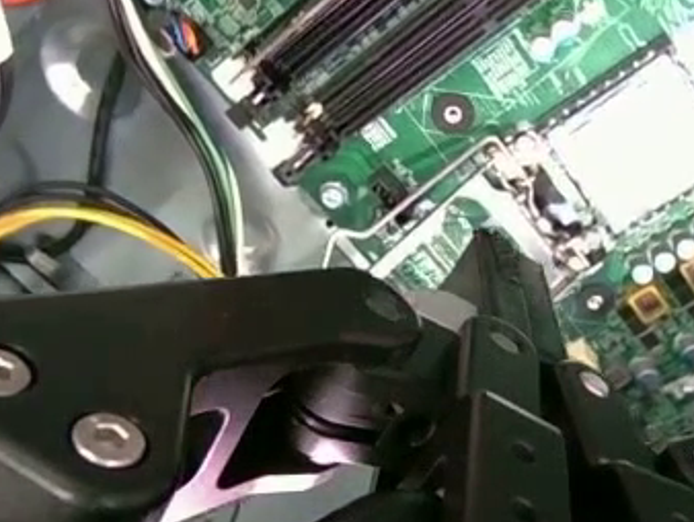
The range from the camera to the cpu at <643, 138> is 22 centimeters.
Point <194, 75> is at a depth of 24 centimeters.
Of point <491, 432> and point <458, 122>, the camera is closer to point <491, 432>.
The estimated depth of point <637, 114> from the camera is 22 centimeters.
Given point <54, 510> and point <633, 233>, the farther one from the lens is point <633, 233>.
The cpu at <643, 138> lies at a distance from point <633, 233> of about 3 centimeters.
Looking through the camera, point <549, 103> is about 23 centimeters away.
